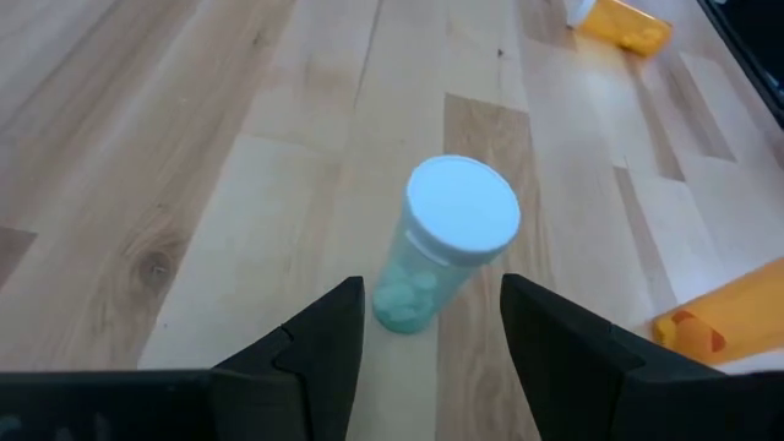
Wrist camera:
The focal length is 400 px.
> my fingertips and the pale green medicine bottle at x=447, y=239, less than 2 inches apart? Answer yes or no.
yes
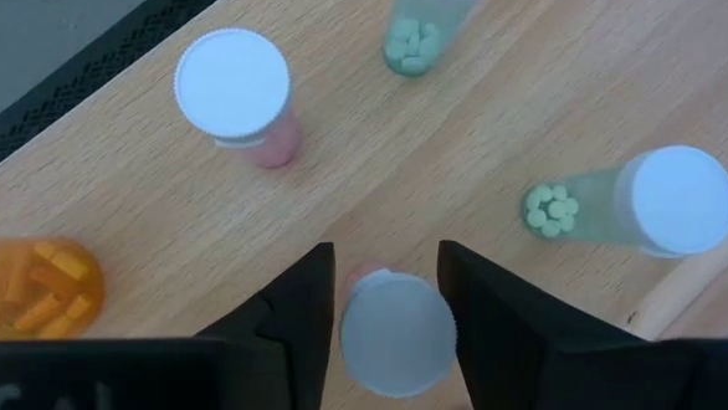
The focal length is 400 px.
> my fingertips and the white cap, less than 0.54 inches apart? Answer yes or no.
no
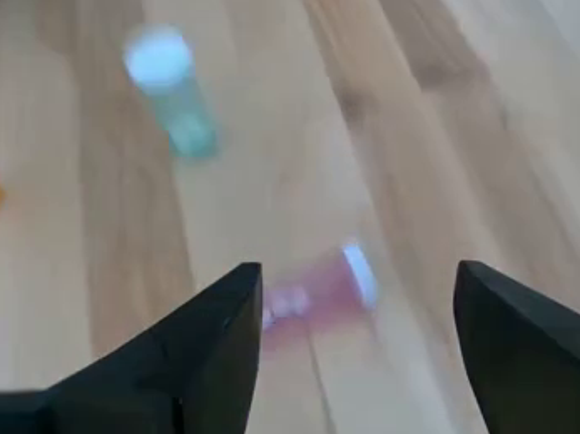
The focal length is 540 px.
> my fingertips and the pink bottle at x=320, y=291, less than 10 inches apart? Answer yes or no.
yes
